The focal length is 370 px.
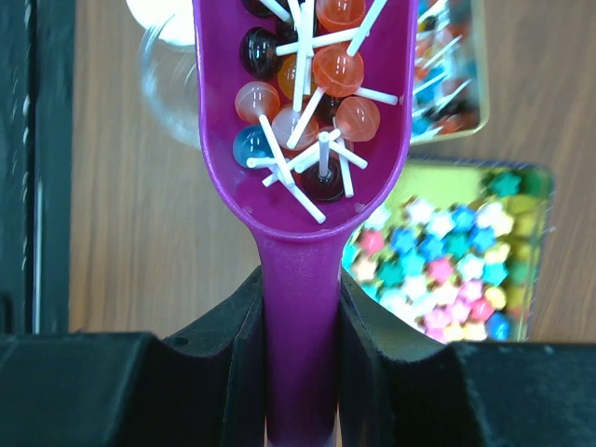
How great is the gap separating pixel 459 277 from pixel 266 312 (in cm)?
27.2

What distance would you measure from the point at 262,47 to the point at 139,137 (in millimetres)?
233

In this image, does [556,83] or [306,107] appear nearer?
[306,107]

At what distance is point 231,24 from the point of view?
0.346 ft

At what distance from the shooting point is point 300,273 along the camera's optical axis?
0.10m

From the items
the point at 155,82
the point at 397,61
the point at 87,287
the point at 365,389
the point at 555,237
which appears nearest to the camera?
the point at 365,389

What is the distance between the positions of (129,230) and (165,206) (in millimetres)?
37

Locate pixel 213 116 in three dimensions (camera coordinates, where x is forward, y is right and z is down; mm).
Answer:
(103, -26, -32)

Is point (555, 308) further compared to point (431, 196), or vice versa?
point (555, 308)

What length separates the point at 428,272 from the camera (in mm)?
322

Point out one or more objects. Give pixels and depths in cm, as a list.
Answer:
- purple scoop (300, 262): 9.8 cm

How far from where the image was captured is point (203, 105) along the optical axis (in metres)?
0.10

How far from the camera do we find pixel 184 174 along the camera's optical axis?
0.31m

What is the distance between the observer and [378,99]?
0.335 feet

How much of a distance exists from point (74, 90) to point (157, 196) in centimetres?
10.4

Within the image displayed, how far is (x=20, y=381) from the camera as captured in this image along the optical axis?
0.103 feet

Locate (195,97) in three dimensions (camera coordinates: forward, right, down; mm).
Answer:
(296, -90, -107)

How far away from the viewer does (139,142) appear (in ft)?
0.99
